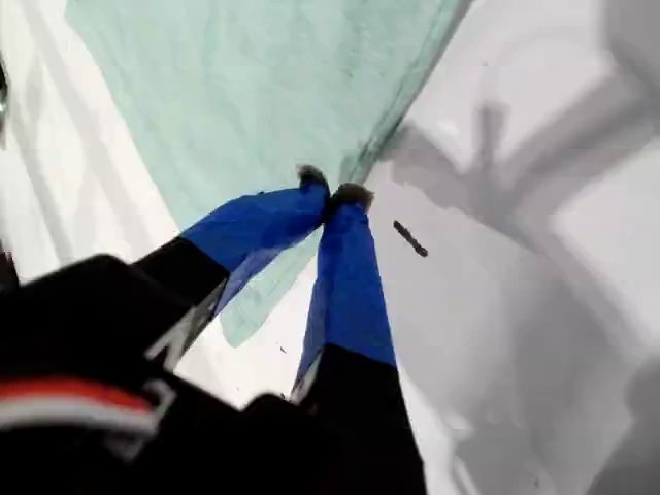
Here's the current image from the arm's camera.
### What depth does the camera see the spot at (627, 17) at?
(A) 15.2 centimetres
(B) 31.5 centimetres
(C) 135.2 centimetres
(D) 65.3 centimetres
A

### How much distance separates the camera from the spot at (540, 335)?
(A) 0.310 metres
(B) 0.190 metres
B

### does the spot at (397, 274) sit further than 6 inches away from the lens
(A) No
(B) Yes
B

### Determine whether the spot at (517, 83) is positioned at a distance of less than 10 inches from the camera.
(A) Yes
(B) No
A

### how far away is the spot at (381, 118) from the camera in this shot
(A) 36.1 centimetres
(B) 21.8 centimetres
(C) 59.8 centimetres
B

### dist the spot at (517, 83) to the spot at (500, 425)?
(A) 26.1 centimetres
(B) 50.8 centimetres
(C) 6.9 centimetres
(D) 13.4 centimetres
D

